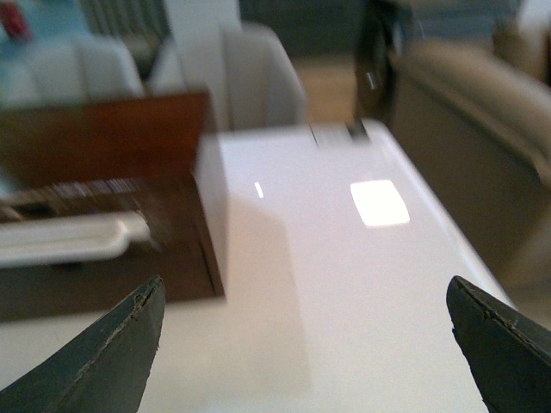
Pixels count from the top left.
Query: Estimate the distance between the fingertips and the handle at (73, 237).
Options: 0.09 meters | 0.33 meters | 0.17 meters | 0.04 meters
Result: 0.33 meters
